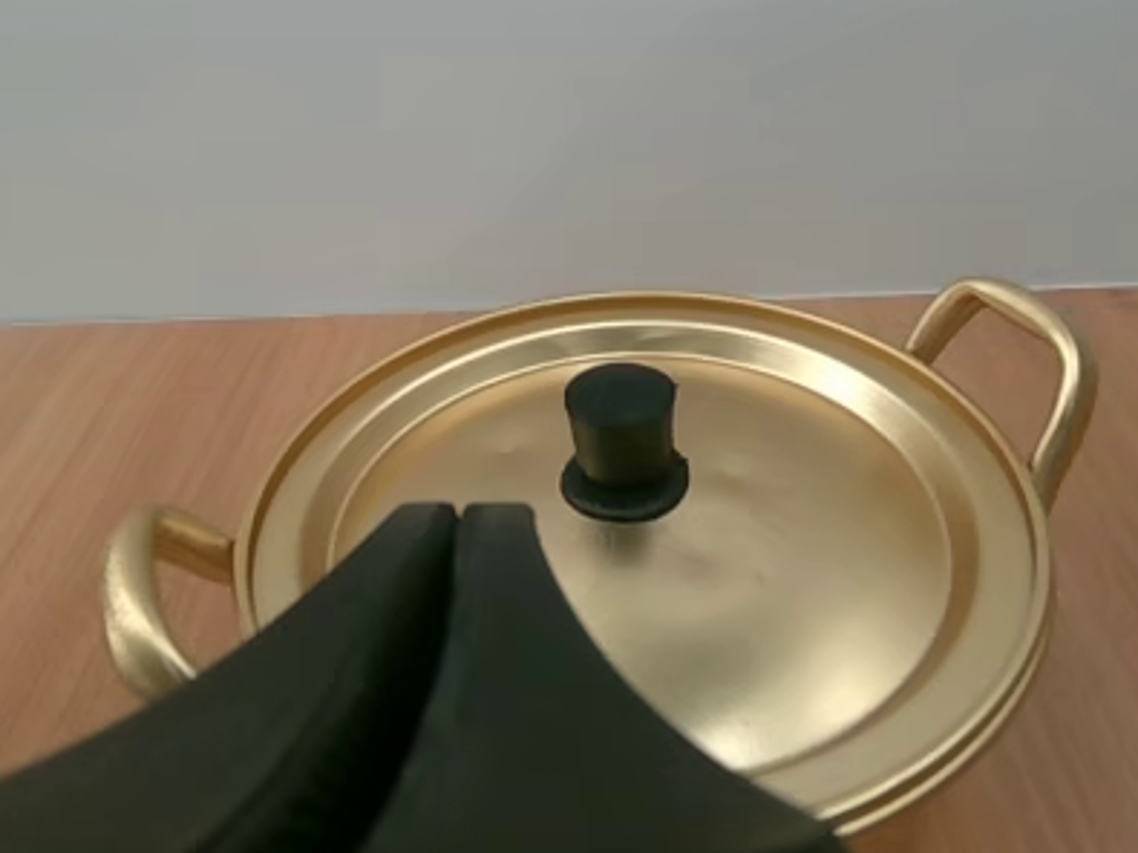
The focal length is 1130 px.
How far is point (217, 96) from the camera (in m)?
0.404
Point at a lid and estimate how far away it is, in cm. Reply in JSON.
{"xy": [790, 534], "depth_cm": 22.5}
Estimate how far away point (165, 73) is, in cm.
39.9
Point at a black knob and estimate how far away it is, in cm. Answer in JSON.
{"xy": [626, 476], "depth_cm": 23.1}
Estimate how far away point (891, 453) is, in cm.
25.6
